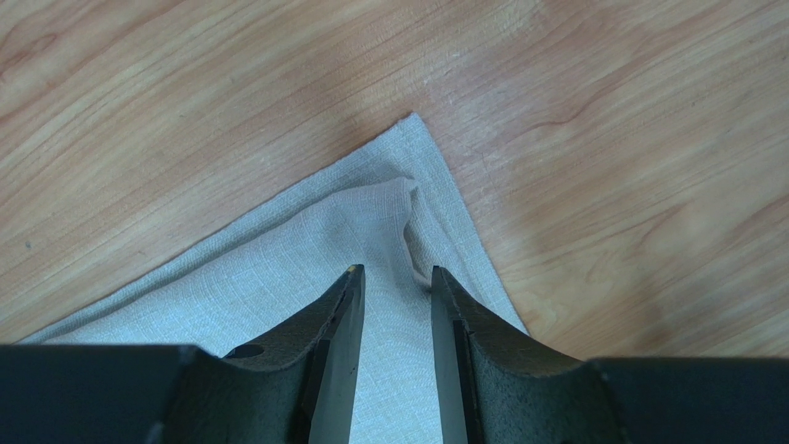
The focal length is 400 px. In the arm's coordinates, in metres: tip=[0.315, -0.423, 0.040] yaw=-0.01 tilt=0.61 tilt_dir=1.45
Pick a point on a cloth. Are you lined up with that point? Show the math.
Cloth: at (373, 213)
Going straight down, the gripper lands at: (395, 259)
Offset right in the picture ≈ -0.008 m
Offset up in the picture ≈ 0.021 m
Picture right, in the arm's axes = (cos(yaw), sin(yaw)) = (cos(-0.01), sin(-0.01)) = (1.000, -0.010)
Picture up, in the arm's axes = (-sin(yaw), cos(yaw)) = (0.010, 1.000)
Move = offset right * picture right + offset up * picture up = -0.008 * (1.000, -0.010) + 0.021 * (0.010, 1.000) = (-0.008, 0.021) m
Goal = tip + move = (0.315, -0.423) + (-0.008, 0.021) = (0.307, -0.402) m
Length of the move = sqrt((-0.008)^2 + 0.021^2) = 0.022 m
Lined up (within 0.02 m)? 0.022 >= 0.02, so no
